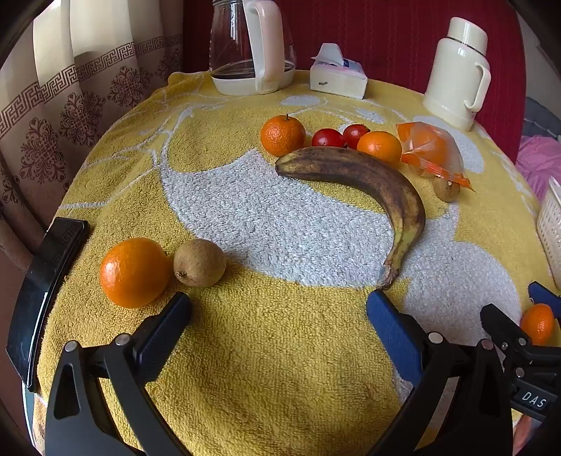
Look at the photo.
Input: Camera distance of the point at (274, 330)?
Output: 0.101 m
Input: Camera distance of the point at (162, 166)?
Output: 0.178 m
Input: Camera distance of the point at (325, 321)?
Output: 0.104 m
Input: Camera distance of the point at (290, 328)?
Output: 0.101 m
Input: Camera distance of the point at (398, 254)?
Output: 0.116 m
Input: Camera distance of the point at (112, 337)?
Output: 0.088 m
